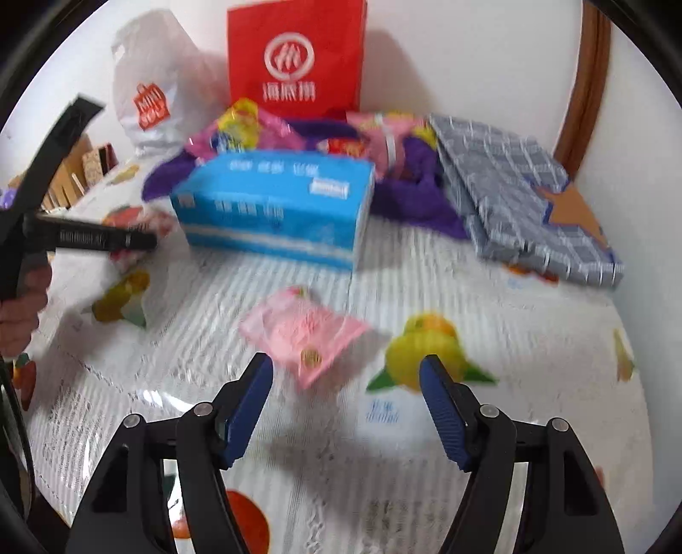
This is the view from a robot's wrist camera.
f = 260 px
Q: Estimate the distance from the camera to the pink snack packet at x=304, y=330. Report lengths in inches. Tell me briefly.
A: Maybe 6.0 inches.
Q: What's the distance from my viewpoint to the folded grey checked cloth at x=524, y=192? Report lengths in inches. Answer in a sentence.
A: It's about 11.4 inches away.
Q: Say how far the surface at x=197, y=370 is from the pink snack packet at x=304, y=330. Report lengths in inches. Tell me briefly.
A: Estimated: 2.8 inches.
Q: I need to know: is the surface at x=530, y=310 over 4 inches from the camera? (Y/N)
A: Y
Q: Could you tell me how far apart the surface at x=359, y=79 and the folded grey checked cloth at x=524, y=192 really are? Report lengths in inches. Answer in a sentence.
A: The distance is about 12.1 inches.
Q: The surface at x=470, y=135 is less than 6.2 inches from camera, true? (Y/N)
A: N
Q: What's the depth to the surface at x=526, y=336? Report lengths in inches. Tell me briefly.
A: About 6.6 inches from the camera.
